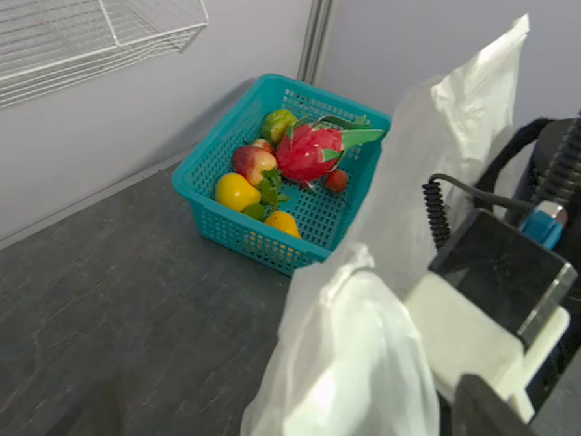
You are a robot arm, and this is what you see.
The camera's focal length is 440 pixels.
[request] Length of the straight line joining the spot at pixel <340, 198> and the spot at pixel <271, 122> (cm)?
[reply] 17.3 centimetres
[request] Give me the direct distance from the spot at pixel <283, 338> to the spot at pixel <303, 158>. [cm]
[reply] 60.2 centimetres
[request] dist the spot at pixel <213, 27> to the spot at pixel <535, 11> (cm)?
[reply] 50.3 centimetres
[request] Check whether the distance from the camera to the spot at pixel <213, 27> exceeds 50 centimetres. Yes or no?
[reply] yes
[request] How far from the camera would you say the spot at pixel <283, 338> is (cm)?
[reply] 10.8 centimetres
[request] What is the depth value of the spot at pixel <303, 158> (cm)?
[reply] 69.8 centimetres
